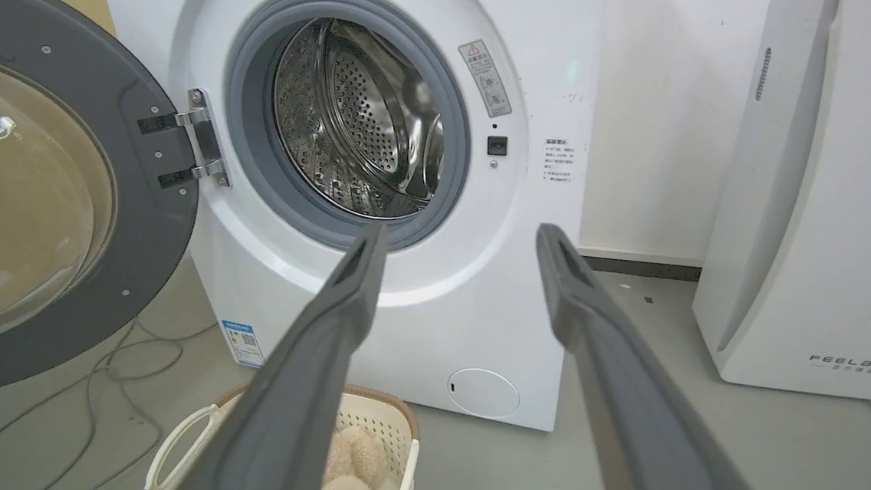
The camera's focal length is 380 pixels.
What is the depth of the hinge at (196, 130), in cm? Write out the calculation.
Actual span ≈ 11.0 cm
Opposite edges: (188, 97), (209, 176)
Span in the image = √((209 − 188)² + (176 − 97)²) = 82 px
Distance from the camera = focal length × actual span / span in the image = 380 × 11.0 / 82 = 51.0 cm
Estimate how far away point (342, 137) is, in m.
0.83
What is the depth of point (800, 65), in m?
0.47
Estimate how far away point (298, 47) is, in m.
0.53
